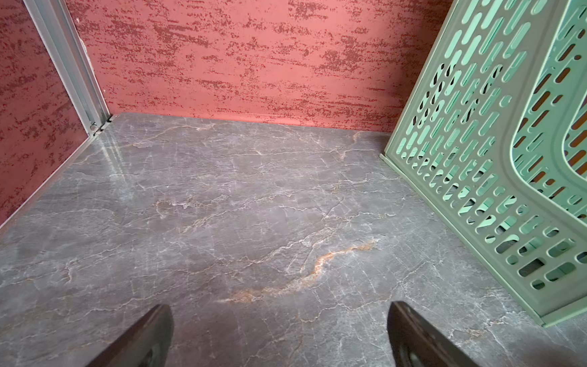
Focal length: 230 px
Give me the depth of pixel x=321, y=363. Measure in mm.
Roughly 172 mm

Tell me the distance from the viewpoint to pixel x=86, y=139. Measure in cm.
Roughly 38.5 cm

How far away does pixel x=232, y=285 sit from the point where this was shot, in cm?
Roughly 20.2 cm

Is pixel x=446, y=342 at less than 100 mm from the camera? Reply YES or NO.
YES

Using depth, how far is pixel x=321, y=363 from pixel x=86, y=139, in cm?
Roughly 49.1 cm

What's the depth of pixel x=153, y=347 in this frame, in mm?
Roughly 79 mm

